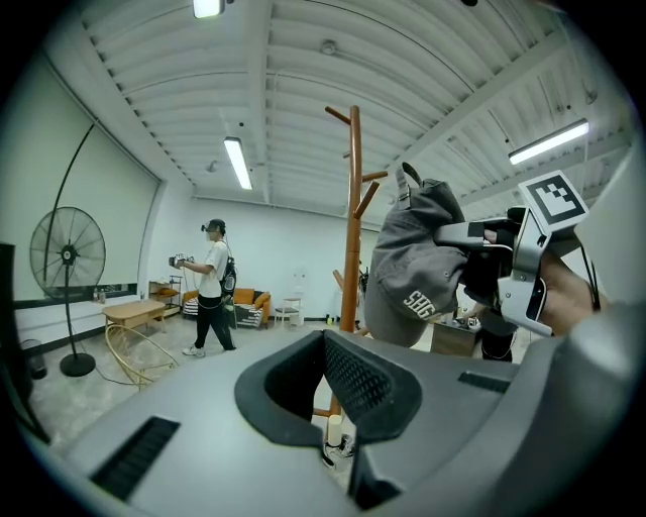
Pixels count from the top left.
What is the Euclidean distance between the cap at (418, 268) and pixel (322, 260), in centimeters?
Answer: 472.3 cm
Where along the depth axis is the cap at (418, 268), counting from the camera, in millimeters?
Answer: 191 mm
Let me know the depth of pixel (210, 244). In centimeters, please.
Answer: 392.9 cm
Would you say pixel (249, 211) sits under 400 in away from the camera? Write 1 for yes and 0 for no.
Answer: 1
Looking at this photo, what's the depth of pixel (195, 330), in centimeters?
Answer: 255.7 cm
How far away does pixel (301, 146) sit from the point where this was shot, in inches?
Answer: 96.1 in
